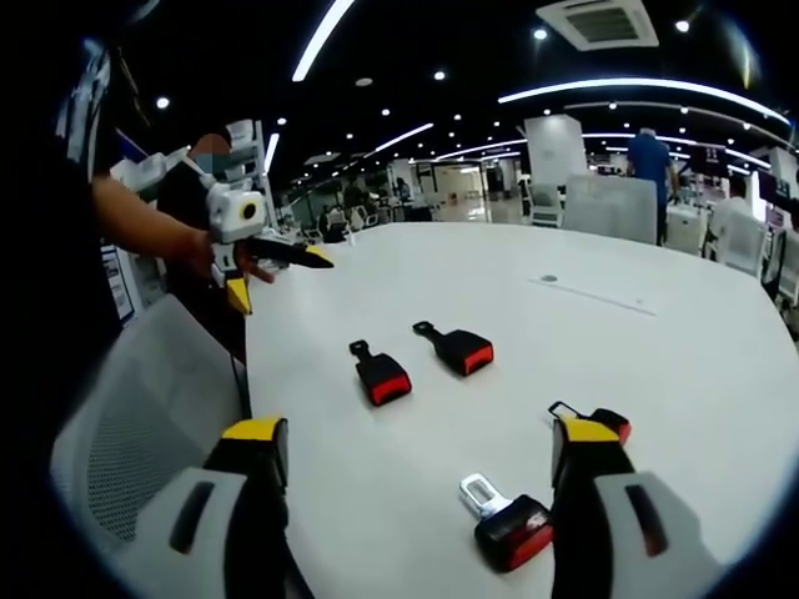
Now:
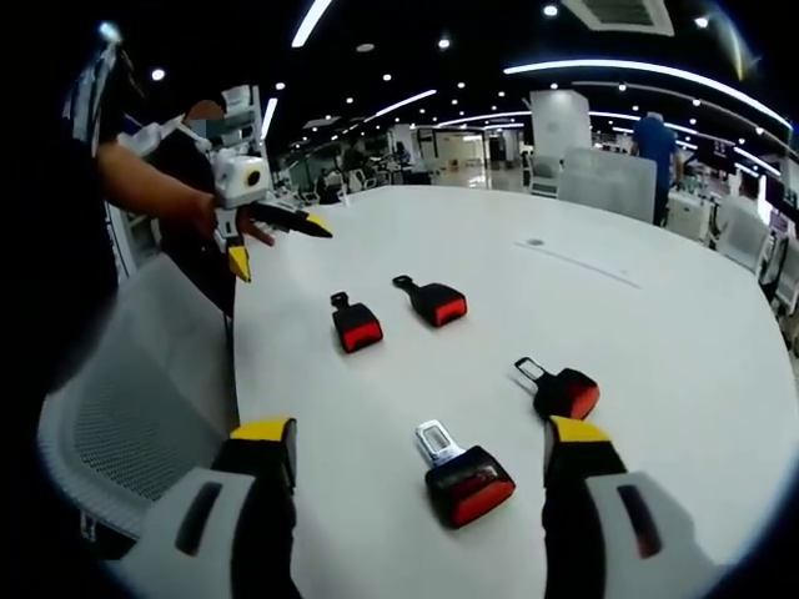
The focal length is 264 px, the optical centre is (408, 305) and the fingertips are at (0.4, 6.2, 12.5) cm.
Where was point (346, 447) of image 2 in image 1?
[386, 505]
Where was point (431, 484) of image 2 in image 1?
[482, 537]
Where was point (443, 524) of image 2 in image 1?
[495, 570]
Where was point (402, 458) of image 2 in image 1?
[446, 513]
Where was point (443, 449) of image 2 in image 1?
[489, 502]
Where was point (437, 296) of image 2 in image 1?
[463, 344]
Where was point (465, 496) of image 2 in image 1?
[518, 544]
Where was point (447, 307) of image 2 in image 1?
[475, 355]
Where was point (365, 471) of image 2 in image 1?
[409, 528]
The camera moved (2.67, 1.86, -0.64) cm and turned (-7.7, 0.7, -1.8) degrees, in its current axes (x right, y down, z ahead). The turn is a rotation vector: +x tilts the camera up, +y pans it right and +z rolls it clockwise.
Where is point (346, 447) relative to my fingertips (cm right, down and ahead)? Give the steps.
Match in image 1: (386, 505)
Lens distortion: large, but it mostly cancels out here
Corrected for the turn = (386, 505) rotated by (7.7, -0.7, 1.8) degrees = (380, 453)
Shift in x = 380 - 346 = 34 px
Pixels from centre = 380 - 408 = -28 px
Depth = (focal length × move right - pixels from centre × move ahead) / shift = (264 × 2.67 - (-28) × (-0.64)) / 34 = (704.88 - 17.92) / 34 = 686.96 / 34 = 20.2 cm
Right of the camera ≈ -5.4 cm
Down from the camera ≈ 12.3 cm
Offset = (right, down, depth) - fingertips = (-5.4, 12.3, 20.2) - (0.4, 6.2, 12.5) = (-5.8, 6.1, 7.7) cm
Between the fingers? no
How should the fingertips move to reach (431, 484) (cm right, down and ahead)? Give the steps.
Match in image 1: (482, 537)
Lens distortion: too large to triangulate
Depth ≈ 14.1 cm
Right of the camera ≈ 1.4 cm
Down from the camera ≈ 11.5 cm
Offset = (right, down, depth) - fingertips = (1.4, 11.5, 14.1) - (0.4, 6.2, 12.5) = (1.0, 5.3, 1.6) cm
Between the fingers? no
